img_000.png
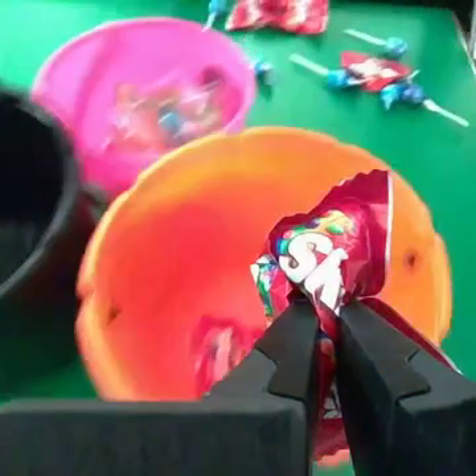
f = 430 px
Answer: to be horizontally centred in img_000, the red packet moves left.
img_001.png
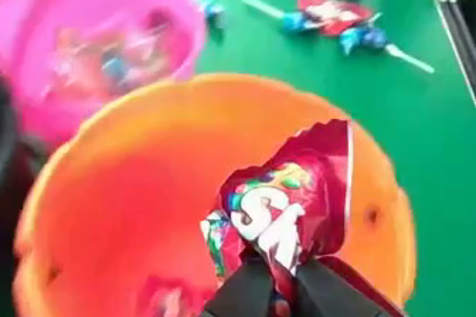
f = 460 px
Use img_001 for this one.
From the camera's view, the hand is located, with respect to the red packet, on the left.
